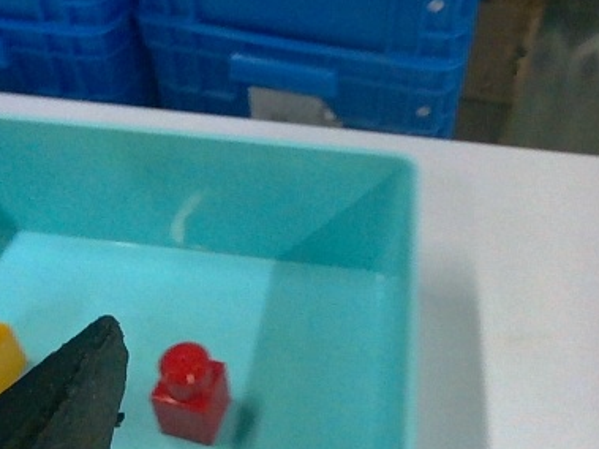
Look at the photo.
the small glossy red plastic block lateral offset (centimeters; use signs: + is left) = 7.8
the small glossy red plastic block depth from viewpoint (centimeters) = 32.0
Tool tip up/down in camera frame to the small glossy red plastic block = down
